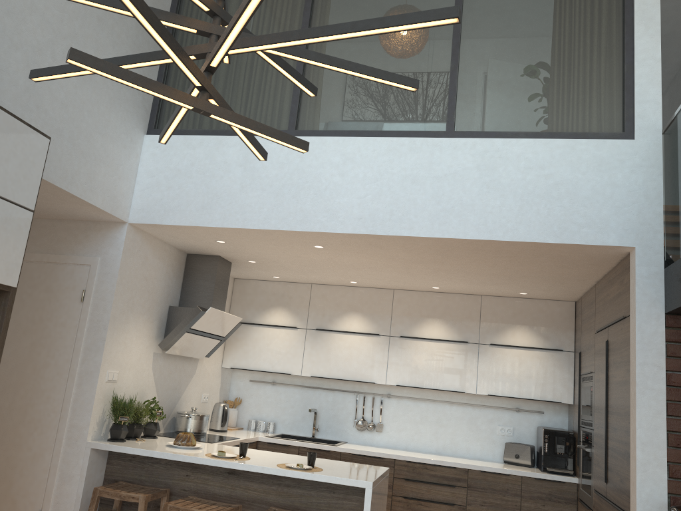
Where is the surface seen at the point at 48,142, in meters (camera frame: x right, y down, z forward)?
(-1.50, -0.58, 3.03)

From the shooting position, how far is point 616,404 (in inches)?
151

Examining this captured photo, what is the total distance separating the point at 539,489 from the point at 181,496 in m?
2.97

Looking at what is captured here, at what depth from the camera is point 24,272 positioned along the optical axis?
4.44 m

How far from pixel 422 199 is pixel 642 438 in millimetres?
1914

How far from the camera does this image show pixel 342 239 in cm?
417

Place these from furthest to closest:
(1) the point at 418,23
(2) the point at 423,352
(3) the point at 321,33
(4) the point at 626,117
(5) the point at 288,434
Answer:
(5) the point at 288,434
(2) the point at 423,352
(4) the point at 626,117
(3) the point at 321,33
(1) the point at 418,23

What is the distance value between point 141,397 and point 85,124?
7.04 feet

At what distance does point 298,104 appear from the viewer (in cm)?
431

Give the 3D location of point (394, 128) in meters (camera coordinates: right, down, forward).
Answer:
(0.38, -0.89, 4.14)

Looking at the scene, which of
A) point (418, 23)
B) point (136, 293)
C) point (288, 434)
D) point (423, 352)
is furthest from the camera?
point (288, 434)

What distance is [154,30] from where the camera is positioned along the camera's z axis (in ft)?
3.82

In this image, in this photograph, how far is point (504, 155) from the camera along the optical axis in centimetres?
388

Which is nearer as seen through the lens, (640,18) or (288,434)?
(640,18)

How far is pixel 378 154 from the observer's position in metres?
4.07

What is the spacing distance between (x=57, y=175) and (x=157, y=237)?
1.20m

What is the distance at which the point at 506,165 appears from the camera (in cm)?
386

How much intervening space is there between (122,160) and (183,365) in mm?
1987

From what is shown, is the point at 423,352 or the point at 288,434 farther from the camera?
the point at 288,434

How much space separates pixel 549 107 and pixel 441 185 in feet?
2.95

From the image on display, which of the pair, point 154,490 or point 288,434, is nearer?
point 154,490

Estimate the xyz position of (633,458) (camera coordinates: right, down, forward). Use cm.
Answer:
(167, 116, 337)

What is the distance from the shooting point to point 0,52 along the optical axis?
10.3ft
